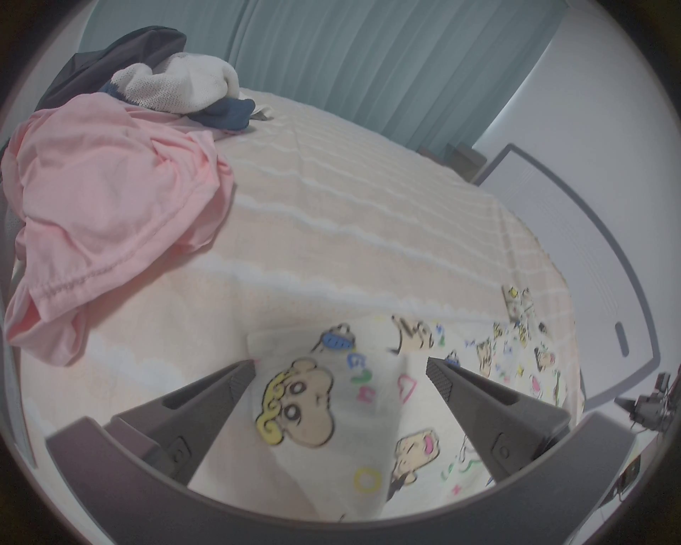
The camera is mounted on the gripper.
[request] Report the point-to-point distance between the surface at 470,341 and the surface at 267,125.
(a) 1.039 m
(b) 0.492 m
[reply] b
[request] Report the point-to-point distance between the surface at 487,158 and the surface at 236,241.
(a) 5.255 m
(b) 2.904 m
(c) 9.508 m
(d) 1.605 m
[reply] d
[request] Report the point-to-point distance between the surface at 389,152 and the surface at 183,262.
(a) 0.697 m
(b) 1.116 m
[reply] a
